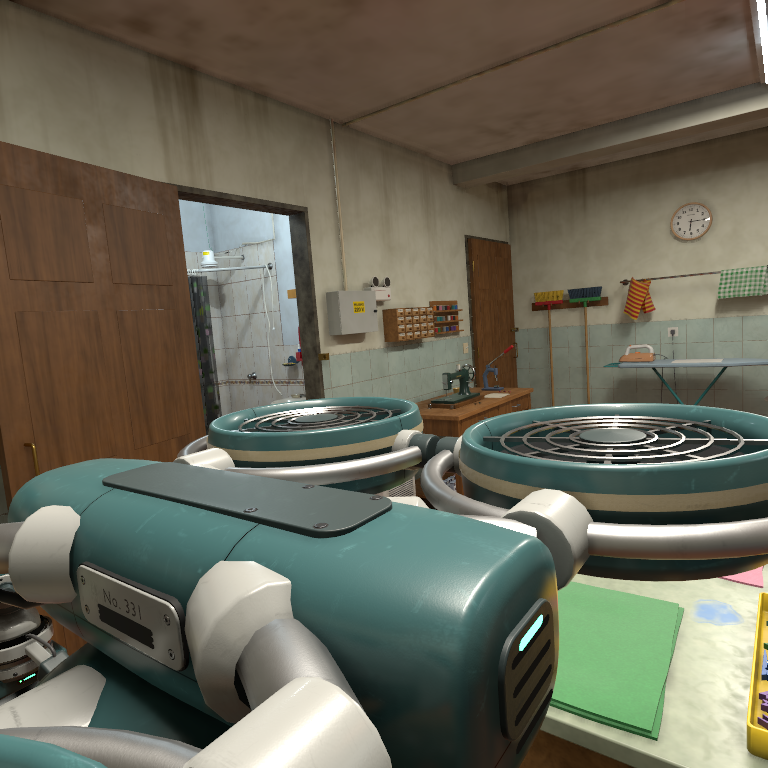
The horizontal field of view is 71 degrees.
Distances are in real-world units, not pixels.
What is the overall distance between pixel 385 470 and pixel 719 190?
4.96 metres

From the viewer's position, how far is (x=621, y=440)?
0.40 meters

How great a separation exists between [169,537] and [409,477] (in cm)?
32.4

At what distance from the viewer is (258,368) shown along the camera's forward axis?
16.100 ft

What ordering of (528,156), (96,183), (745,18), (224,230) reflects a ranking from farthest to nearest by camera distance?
(224,230)
(528,156)
(745,18)
(96,183)

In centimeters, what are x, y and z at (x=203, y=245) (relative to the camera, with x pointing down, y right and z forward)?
(-127.1, -165.6, 496.7)

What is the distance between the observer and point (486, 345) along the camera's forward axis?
490.2 cm

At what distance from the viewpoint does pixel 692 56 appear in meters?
2.82

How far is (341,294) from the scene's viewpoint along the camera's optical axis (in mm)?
3225

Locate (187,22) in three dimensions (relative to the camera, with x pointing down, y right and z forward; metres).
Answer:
(-1.443, -0.784, 2.161)

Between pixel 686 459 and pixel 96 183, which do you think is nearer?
pixel 686 459

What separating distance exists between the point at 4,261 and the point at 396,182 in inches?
106.73

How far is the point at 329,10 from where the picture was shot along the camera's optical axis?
215.5 centimetres

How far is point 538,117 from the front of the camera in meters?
3.53

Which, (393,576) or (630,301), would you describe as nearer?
(393,576)

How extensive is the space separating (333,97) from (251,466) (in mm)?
2971

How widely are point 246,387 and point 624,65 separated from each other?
377.2 cm

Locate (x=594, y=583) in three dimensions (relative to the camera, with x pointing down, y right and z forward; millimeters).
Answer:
(416, 439, 1128)

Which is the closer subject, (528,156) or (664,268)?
(528,156)

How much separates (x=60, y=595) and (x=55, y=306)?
185.1cm

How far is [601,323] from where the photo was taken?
5.00 m

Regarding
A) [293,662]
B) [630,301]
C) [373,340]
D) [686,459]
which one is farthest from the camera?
[630,301]

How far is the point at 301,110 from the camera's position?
310.3cm
